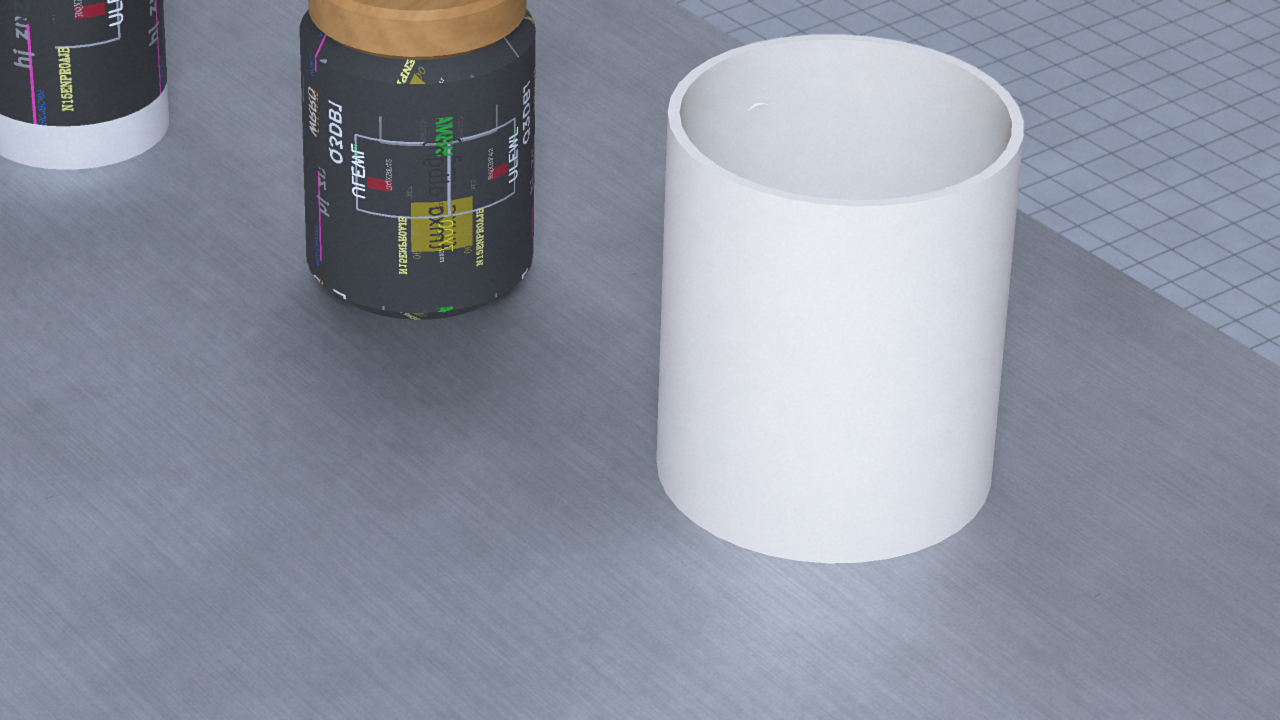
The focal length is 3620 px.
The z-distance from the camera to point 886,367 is 905 mm.
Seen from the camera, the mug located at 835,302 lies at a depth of 893 mm.
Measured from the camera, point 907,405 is 913 mm away.
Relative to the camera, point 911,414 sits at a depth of 916 mm.
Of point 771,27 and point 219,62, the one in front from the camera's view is point 219,62.
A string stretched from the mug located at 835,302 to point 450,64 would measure 152 mm.
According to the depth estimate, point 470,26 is 981 mm from the camera.
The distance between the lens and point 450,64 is 986 mm.
